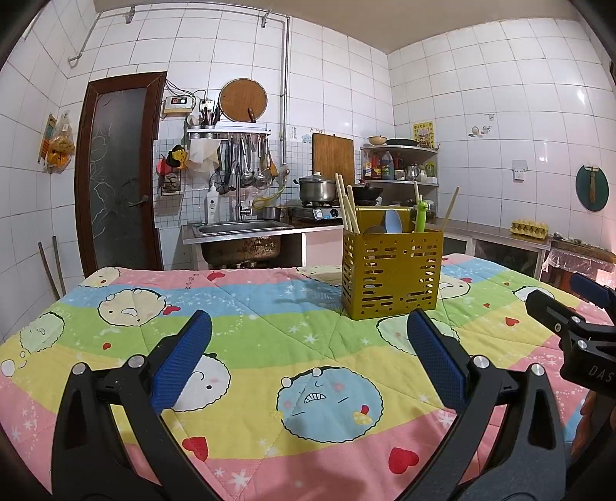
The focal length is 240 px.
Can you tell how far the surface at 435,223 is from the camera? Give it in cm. 156.3 centimetres.
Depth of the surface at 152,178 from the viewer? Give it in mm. Its depth is about 1278 millimetres.
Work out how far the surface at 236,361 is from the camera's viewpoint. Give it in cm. Approximately 23.8 centimetres.
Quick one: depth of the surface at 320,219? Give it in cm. Its depth is about 136.3 centimetres.
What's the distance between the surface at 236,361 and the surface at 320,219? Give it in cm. My estimate is 117.0 centimetres.
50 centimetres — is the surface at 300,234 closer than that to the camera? no
